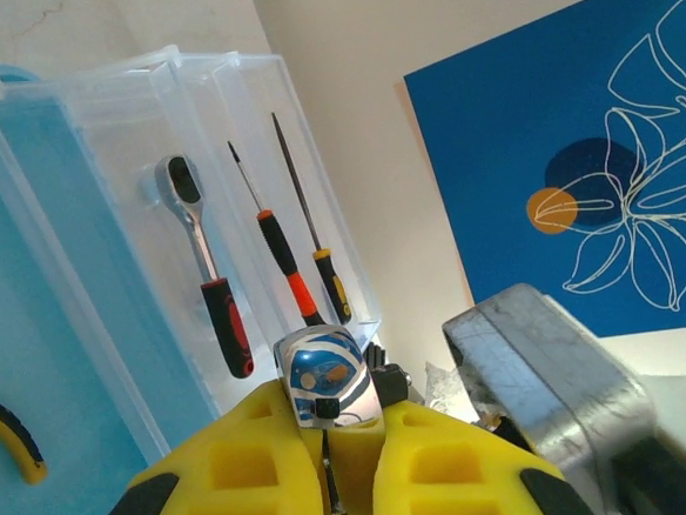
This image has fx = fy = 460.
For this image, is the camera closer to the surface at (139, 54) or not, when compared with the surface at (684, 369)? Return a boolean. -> true
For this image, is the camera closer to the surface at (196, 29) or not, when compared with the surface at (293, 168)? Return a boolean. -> false
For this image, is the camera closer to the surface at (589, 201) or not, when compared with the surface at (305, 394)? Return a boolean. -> false
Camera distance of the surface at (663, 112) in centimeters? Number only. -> 51.7
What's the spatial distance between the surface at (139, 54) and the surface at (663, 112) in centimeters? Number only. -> 55.3
